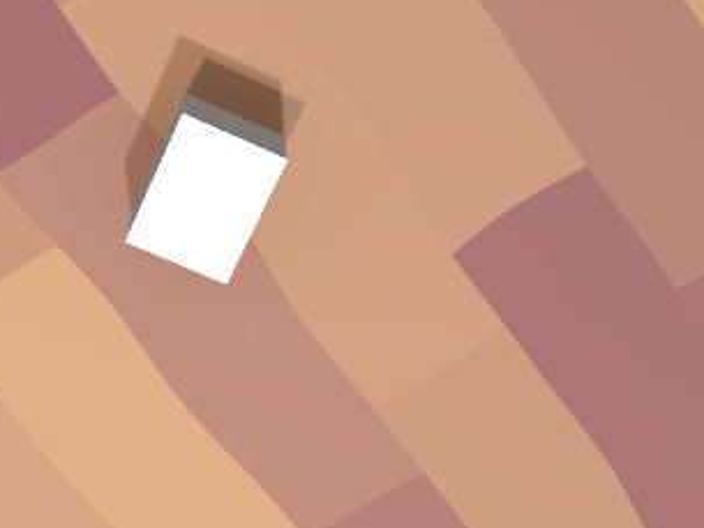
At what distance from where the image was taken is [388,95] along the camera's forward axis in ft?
0.780

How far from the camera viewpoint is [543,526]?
275 mm

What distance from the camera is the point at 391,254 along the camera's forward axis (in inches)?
9.82

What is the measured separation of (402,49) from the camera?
0.771 ft

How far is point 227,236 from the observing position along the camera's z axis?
230 mm

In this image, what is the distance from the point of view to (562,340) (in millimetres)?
259

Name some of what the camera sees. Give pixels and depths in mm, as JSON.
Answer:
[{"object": "block", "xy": [206, 187], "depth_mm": 226}]

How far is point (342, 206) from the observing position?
0.804 feet
